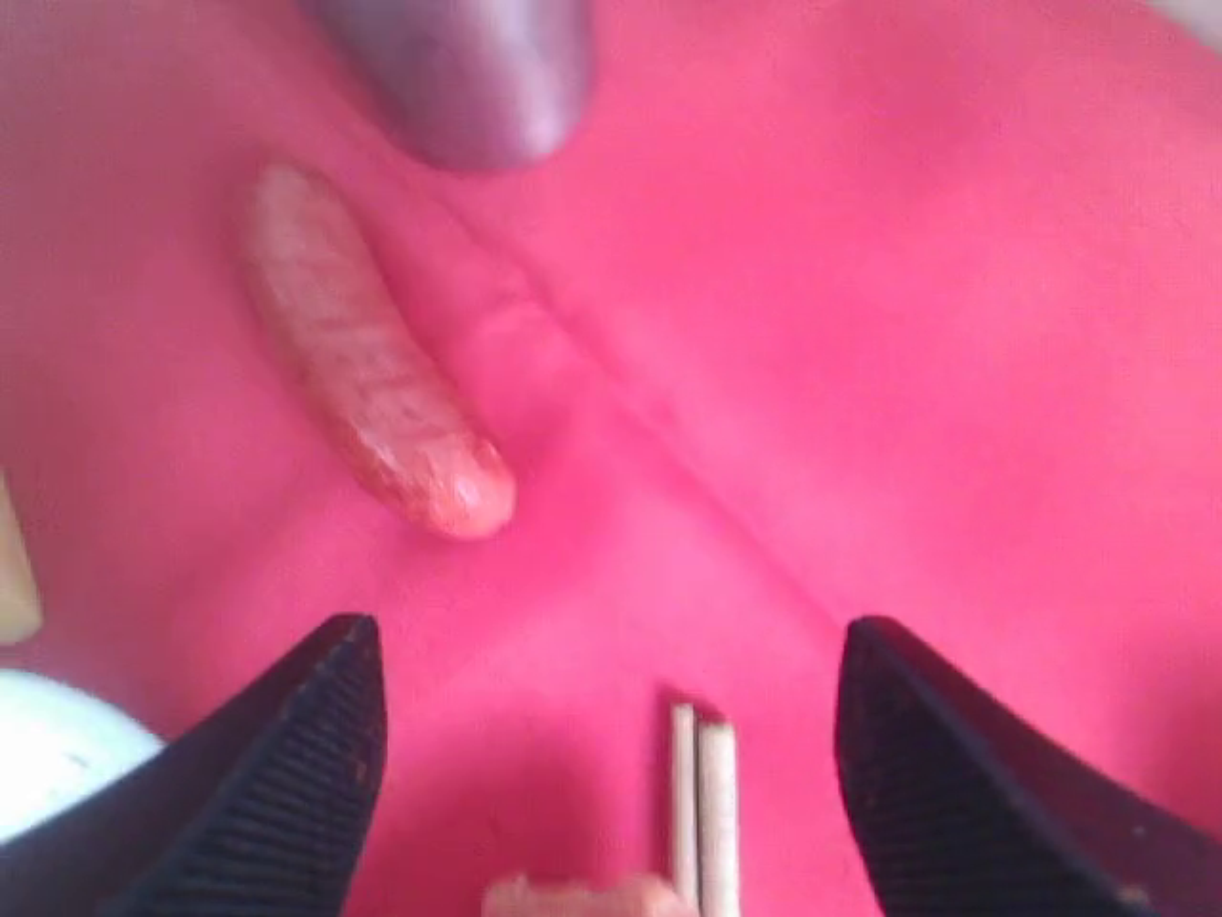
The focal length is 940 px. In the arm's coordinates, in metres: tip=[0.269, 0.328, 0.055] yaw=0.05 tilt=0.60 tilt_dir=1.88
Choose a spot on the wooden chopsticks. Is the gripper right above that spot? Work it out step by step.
Wooden chopsticks: at (699, 812)
Spot straight below the gripper: (668, 667)
Gap right in the picture ~ 0.006 m
Gap up in the picture ~ -0.026 m
Picture right, in the arm's axes = (cos(yaw), sin(yaw)) = (cos(0.05), sin(0.05)) = (0.999, 0.050)
Picture up, in the arm's axes = (-sin(yaw), cos(yaw)) = (-0.050, 0.999)
Move = gap right * picture right + gap up * picture up = 0.006 * (0.999, 0.050) + (-0.026) * (-0.050, 0.999) = (0.007, -0.026) m
Target = tip + move = (0.269, 0.328) + (0.007, -0.026) = (0.276, 0.302) m
Distance to move = sqrt(0.007**2 + (-0.026)**2) = 0.027 m
Lined up (within 0.02 m)? 0.027 >= 0.02, so no
